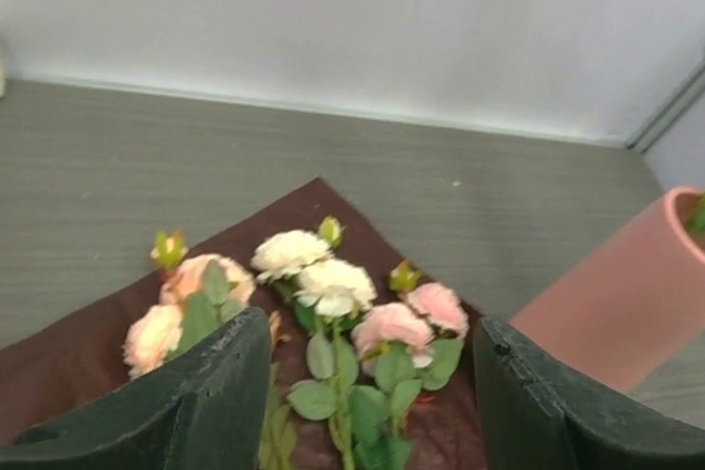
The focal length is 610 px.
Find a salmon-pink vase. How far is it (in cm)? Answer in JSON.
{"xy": [650, 290], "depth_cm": 43.6}
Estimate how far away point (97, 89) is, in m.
0.67
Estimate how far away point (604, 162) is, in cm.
95.2
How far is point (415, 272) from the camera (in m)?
0.66
